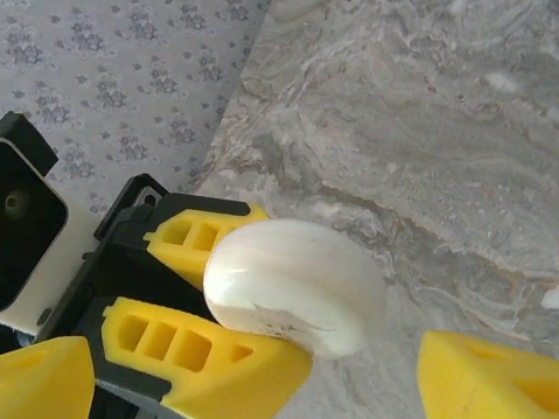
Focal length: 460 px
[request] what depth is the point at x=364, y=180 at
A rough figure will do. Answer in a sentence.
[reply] From where the picture was taken, the point at x=364, y=180 is about 18 inches away.
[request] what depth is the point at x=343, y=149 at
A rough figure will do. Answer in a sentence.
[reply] From where the picture was taken, the point at x=343, y=149 is about 19 inches away.
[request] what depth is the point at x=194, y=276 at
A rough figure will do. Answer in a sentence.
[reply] From where the picture was taken, the point at x=194, y=276 is about 6 inches away.
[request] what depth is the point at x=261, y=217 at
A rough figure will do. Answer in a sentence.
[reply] From where the picture was taken, the point at x=261, y=217 is about 6 inches away.
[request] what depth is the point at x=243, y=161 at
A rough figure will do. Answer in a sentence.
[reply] From where the picture was taken, the point at x=243, y=161 is about 25 inches away.
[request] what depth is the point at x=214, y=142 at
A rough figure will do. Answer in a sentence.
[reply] From where the picture was taken, the point at x=214, y=142 is about 28 inches away.
